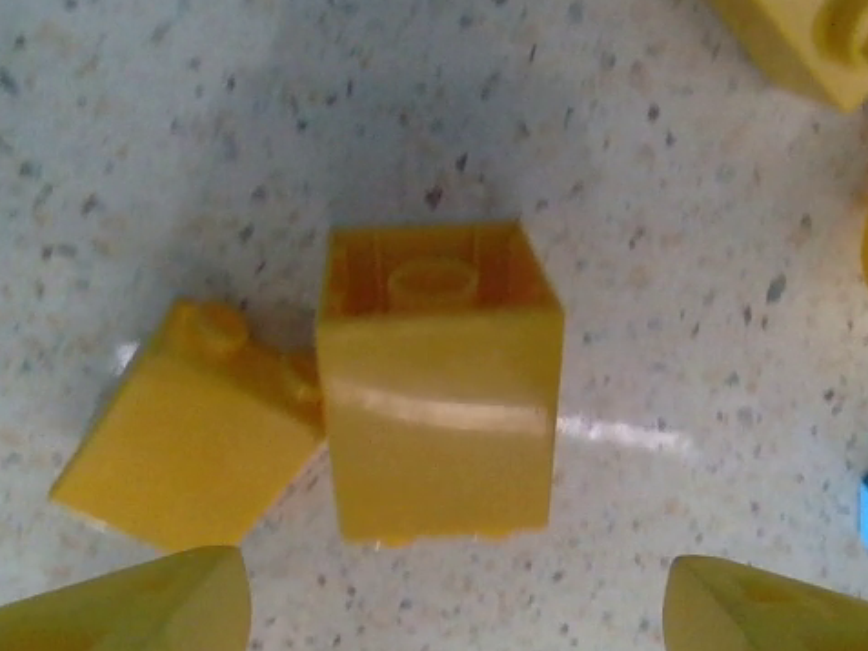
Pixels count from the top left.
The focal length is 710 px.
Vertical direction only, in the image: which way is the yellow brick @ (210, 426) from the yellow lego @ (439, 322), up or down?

down

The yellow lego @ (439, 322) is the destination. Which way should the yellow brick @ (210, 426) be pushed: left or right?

right

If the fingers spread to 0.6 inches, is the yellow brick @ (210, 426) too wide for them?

yes

